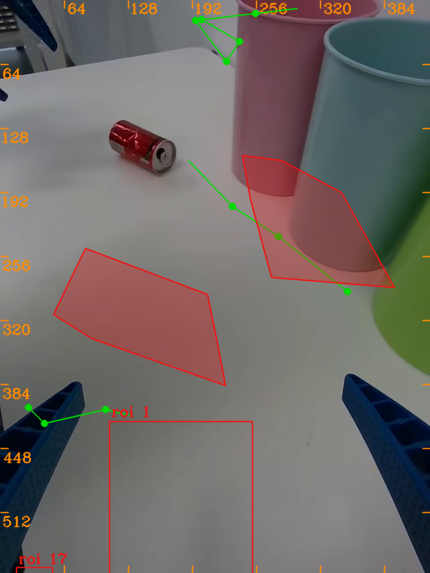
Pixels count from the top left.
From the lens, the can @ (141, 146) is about 51.6 centimeters away.
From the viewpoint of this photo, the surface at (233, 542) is 26.0 centimeters away.
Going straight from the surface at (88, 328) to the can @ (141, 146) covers 29.2 centimeters.
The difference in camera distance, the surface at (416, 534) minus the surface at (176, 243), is -35.7 centimeters.
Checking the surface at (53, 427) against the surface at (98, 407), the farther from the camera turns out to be the surface at (98, 407).
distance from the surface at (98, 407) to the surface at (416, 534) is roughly 27.8 centimeters
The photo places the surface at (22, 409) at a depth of 31.7 centimeters.
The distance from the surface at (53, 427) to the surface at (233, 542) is 20.9 centimeters.
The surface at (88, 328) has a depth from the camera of 37.0 centimeters.
